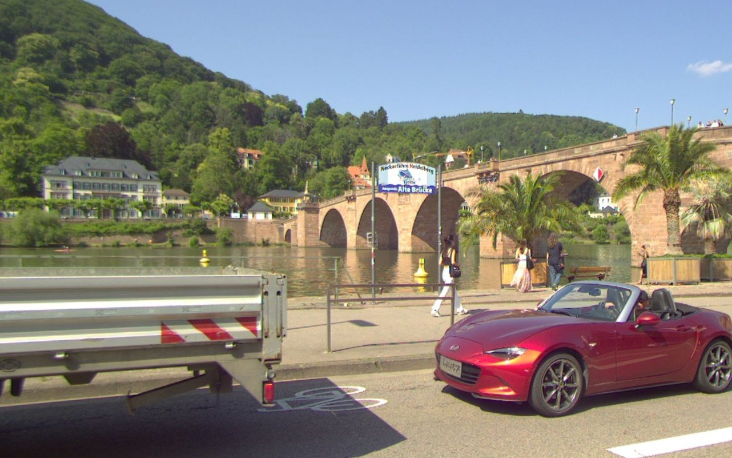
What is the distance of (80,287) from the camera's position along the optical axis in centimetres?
564

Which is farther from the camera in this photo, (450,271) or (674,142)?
(674,142)

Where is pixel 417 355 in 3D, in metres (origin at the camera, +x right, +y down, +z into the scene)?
(0.71, 1.65, 7.51)

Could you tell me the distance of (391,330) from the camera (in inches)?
365

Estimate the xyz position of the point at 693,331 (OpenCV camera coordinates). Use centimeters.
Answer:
(367, 109, 592)

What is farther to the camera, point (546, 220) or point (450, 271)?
point (546, 220)

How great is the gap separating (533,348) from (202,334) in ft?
9.90

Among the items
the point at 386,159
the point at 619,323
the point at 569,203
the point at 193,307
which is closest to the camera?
the point at 193,307

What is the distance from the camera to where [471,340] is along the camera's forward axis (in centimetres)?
553

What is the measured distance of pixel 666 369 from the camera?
5.74 metres

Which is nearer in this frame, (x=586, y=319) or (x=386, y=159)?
(x=586, y=319)

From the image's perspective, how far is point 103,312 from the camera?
339 cm

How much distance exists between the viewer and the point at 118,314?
3.41 meters

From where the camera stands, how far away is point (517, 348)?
529cm

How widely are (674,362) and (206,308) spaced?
492cm

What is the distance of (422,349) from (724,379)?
376 centimetres

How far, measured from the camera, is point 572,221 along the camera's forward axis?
783 inches

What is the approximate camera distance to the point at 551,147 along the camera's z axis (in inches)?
2532

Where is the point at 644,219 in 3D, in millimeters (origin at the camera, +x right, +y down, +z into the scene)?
(26500, -917, 51080)

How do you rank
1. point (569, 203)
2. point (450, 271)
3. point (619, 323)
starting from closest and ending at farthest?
point (619, 323), point (450, 271), point (569, 203)

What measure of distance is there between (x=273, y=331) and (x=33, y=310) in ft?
4.47

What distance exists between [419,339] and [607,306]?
10.6ft

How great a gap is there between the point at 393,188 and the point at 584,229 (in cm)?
981
